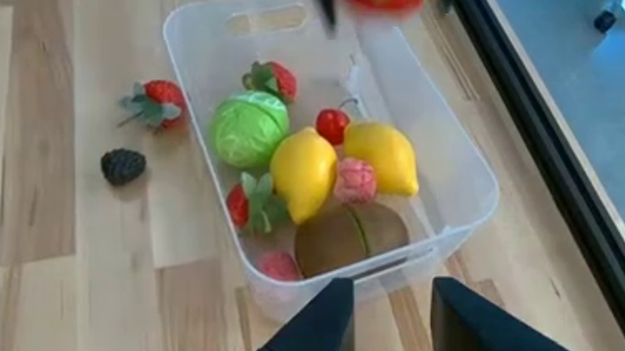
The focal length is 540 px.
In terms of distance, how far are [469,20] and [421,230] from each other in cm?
21.1

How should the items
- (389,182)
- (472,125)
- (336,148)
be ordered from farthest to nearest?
(472,125) > (336,148) > (389,182)

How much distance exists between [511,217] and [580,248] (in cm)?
5.0

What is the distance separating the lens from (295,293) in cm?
26.9

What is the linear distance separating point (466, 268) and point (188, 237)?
0.577 ft

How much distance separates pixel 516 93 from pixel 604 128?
4.433 feet

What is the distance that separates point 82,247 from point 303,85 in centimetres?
19.0

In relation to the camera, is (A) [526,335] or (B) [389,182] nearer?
(A) [526,335]

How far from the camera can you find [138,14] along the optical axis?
0.45 metres

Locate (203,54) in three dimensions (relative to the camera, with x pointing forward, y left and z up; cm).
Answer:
(39.1, 7.6, 8.5)

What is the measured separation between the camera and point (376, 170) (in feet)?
1.09

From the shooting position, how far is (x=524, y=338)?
0.240 feet

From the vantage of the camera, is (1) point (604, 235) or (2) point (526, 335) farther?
(1) point (604, 235)

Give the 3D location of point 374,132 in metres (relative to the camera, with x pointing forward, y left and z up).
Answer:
(0.347, -0.040, 0.027)

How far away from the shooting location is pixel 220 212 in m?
0.35

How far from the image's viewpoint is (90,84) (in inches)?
15.81

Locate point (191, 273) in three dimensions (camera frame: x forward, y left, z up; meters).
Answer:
(0.324, 0.071, -0.059)

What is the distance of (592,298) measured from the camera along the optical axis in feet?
1.08

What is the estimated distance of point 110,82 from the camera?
40.4 cm

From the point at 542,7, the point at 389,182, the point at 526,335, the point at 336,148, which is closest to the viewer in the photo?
the point at 526,335

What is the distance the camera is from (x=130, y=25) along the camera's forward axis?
438mm

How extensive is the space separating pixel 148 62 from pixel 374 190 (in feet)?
0.68

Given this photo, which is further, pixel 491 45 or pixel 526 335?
pixel 491 45
